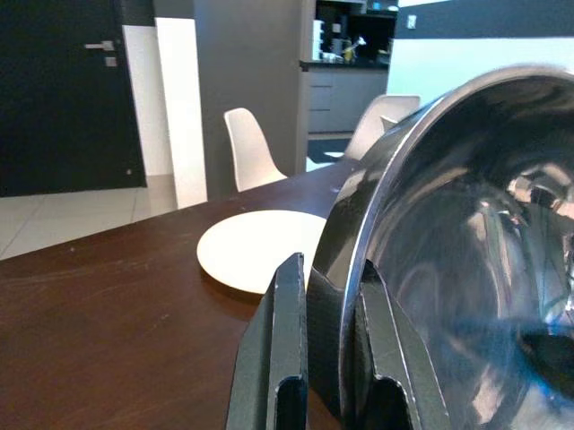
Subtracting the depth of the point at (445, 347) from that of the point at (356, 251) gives -7 cm.
